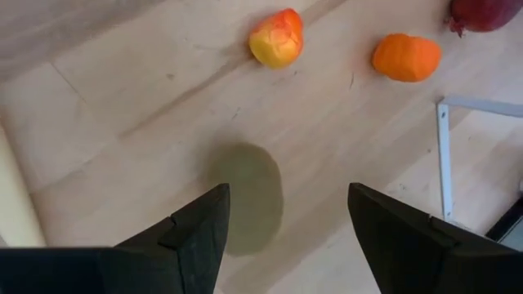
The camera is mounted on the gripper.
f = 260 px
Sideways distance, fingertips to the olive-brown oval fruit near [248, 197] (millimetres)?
Left: 21 mm
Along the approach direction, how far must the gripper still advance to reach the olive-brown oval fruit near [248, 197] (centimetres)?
Around 7.7 cm
